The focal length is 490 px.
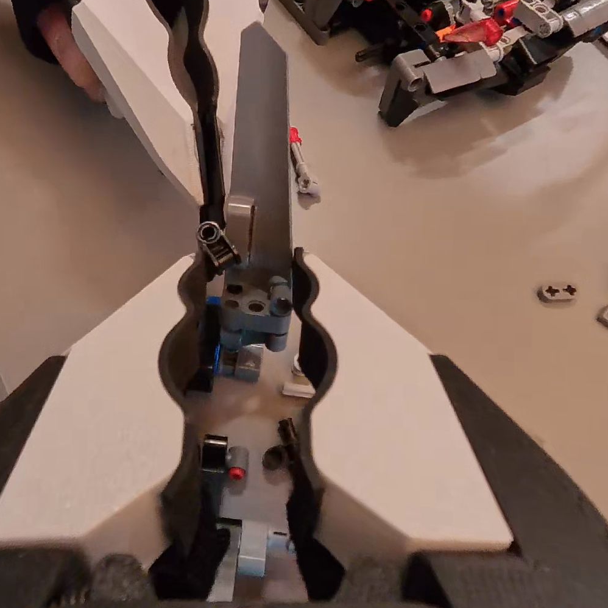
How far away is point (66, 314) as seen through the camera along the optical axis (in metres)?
0.188

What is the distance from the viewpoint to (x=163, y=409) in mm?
79

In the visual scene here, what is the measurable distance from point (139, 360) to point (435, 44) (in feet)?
0.713

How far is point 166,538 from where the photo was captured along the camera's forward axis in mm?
71

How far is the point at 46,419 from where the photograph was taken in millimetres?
75

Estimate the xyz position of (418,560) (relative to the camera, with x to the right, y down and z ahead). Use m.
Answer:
(0.014, 0.033, 0.065)

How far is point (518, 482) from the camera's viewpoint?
0.245 ft

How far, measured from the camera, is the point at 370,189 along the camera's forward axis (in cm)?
23.0

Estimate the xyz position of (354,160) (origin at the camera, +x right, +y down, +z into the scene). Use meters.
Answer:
(0.021, -0.067, 0.236)

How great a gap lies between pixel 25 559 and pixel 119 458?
0.056ft

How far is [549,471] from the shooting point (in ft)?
0.252

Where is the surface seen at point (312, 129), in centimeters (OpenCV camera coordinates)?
(0.1, -8.5, 24.1)

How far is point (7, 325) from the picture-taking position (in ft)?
0.602

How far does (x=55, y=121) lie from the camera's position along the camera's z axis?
225 mm
